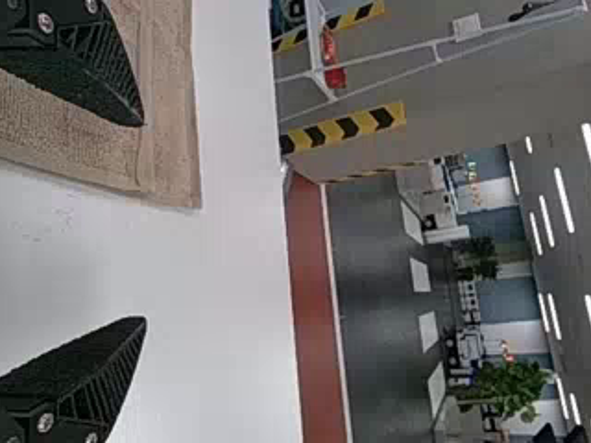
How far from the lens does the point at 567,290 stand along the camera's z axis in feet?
27.66

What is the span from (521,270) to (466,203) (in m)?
2.73

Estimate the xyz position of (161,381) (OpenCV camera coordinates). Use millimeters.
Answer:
(-95, 114, 285)

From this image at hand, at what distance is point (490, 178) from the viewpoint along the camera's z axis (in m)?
12.68

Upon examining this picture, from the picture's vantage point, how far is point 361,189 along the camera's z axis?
435.3 cm

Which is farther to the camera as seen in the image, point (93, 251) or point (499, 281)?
point (499, 281)

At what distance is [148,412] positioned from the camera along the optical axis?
27.1 cm

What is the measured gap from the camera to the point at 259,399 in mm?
390

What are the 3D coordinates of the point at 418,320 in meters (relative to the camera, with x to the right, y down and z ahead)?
(1.910, 1.538, 6.205)

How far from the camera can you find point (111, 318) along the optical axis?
258mm

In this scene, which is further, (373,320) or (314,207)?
(373,320)

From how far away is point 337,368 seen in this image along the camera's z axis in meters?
2.82

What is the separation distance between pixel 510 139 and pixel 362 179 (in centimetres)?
220.2

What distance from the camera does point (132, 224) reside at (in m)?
0.29

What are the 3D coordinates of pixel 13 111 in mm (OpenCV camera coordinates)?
(-155, -61, 221)

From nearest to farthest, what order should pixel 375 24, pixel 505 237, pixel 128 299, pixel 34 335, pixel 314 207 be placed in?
pixel 34 335 < pixel 128 299 < pixel 375 24 < pixel 314 207 < pixel 505 237

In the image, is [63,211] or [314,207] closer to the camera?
[63,211]

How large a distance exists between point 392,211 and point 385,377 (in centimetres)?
258.7

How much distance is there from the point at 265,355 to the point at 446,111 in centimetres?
192.5

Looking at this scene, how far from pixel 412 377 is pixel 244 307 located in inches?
207.56

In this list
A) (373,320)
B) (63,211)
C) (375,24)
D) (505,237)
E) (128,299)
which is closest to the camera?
(63,211)

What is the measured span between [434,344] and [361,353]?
4.47m

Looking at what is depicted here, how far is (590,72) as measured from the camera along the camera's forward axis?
5.829ft
